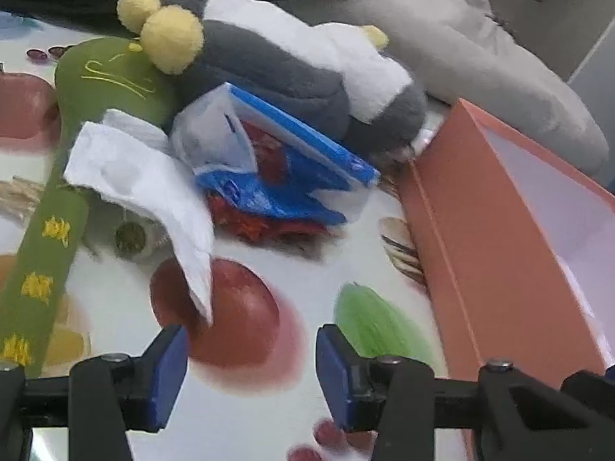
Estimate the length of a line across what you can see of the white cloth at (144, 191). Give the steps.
Physical size ≈ 11.3 cm
Edges: (81, 128), (211, 257)
Apparent size = √((211 − 81)² + (257 − 128)²) = 183 px
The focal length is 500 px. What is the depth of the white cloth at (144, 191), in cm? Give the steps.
Distance from the camera = focal length × physical size ÷ apparent size = 500 × 11.3 ÷ 183 = 30.9 cm
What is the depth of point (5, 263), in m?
0.256
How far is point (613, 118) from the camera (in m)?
1.800
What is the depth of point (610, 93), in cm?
170.8
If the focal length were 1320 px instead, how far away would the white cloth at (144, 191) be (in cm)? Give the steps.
Distance from the camera = focal length × physical size ÷ apparent size = 1320 × 11.3 ÷ 183 = 81.5 cm
